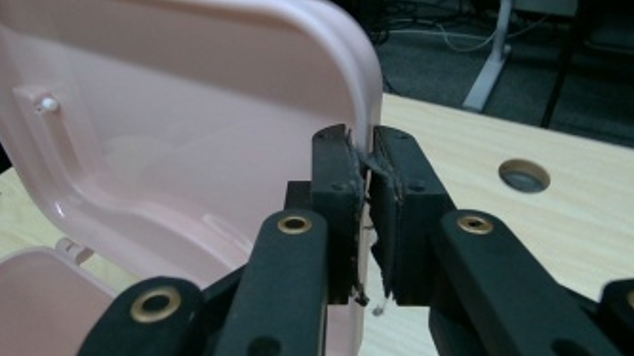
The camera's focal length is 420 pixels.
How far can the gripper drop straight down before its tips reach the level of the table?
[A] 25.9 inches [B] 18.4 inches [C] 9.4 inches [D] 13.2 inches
[C] 9.4 inches

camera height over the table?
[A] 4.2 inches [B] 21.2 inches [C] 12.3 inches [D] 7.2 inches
[C] 12.3 inches

